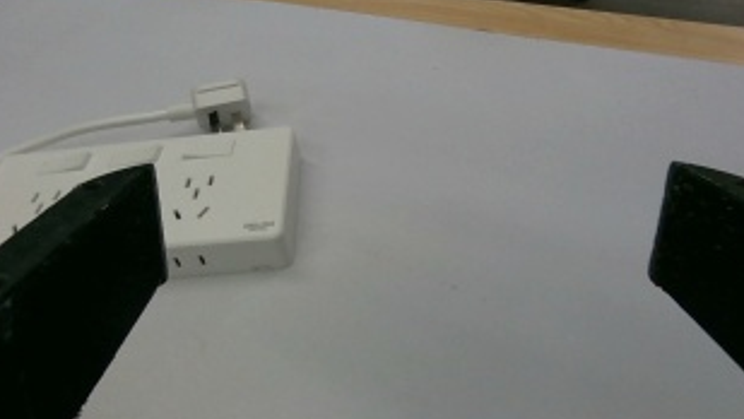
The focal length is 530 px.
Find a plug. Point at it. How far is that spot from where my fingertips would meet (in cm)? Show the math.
Where the fingertips would meet: at (401, 177), depth ≈ 11.2 cm
Plug: at (220, 102), depth ≈ 33.2 cm
Ahead = object depth − fingertip depth = 33.2 − 11.2 = 22.0 cm
Right of the fingertips ≈ -9.8 cm
Down from the fingertips ≈ -3.4 cm
Straight-line distance = √(ahead² + right² + down²) = √(22.0² + (-9.8)² + (-3.4)²) = 24.3 cm
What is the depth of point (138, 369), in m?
0.230
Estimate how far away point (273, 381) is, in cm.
22.0
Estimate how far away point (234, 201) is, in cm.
27.1
